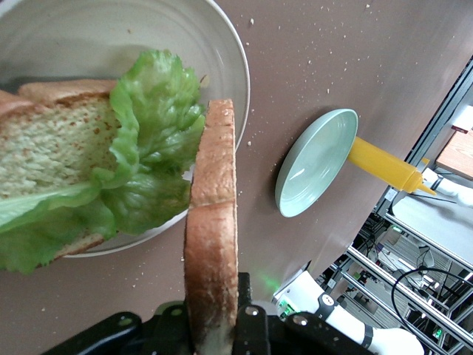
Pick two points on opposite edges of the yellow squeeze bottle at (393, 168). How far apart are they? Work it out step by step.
Actual size: about 4.7 cm
Opposite edges: (386, 182), (399, 159)
Size in pixels = sqrt((399 - 386)^2 + (182 - 159)^2) = 26 px
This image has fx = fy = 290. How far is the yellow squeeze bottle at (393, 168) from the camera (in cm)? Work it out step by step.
Distance = focal length * actual size / size in pixels = 290 * 4.7 / 26 = 52.4 cm
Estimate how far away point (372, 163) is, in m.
0.535
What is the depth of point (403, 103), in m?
0.746
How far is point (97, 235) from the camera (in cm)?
19.7
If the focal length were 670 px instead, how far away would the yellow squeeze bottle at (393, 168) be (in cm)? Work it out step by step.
Distance = focal length * actual size / size in pixels = 670 * 4.7 / 26 = 121.1 cm
